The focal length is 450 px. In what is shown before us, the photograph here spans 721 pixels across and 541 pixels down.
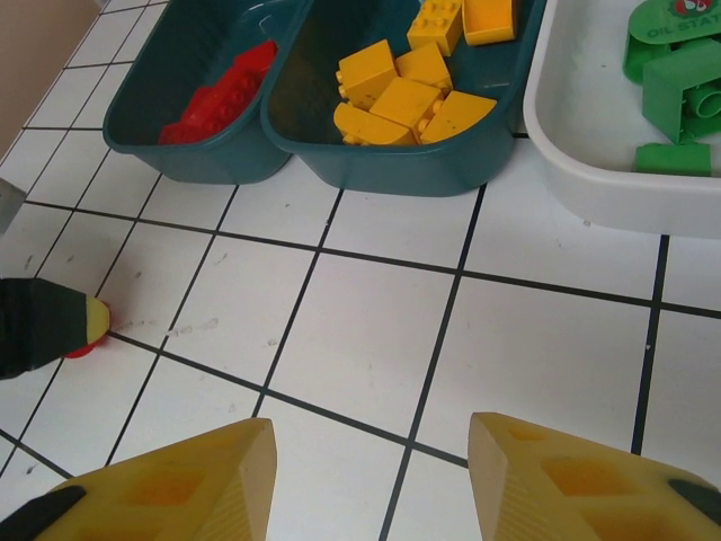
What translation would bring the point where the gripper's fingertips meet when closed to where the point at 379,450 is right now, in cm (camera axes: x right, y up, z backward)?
(0.8, -6.0, -14.6)

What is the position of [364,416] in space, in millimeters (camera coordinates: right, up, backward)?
(2, -79, -249)

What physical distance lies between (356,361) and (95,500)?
0.21 metres

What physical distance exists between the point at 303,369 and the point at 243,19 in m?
0.38

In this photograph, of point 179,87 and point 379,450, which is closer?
point 379,450

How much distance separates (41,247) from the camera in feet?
1.45

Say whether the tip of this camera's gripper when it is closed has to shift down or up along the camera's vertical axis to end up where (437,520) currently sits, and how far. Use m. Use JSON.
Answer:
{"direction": "down", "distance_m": 0.084}

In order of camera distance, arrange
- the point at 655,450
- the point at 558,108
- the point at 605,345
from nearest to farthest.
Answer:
the point at 655,450 < the point at 605,345 < the point at 558,108

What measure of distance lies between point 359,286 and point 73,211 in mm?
341

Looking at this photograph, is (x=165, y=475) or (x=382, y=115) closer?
(x=165, y=475)

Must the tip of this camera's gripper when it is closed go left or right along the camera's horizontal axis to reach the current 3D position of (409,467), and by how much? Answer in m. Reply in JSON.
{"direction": "right", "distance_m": 0.023}

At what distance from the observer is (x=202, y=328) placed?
32.0cm

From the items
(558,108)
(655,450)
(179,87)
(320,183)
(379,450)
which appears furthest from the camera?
(179,87)

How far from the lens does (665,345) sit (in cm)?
20.8

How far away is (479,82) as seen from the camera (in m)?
0.31

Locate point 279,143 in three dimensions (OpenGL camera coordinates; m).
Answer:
(-0.048, 0.079, -0.268)

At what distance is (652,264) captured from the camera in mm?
224

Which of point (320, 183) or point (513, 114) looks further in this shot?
point (320, 183)

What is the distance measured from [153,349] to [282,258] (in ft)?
0.39

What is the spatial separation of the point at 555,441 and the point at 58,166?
0.58m

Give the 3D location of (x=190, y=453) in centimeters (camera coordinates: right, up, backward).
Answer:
(-2.8, -3.0, -7.4)

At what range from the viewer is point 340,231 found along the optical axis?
1.009ft

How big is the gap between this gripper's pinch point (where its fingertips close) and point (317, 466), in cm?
17.2

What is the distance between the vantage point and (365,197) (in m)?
0.31

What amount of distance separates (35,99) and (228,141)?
0.48m

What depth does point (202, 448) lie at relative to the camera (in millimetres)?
75

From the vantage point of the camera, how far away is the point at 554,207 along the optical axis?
25.6 centimetres
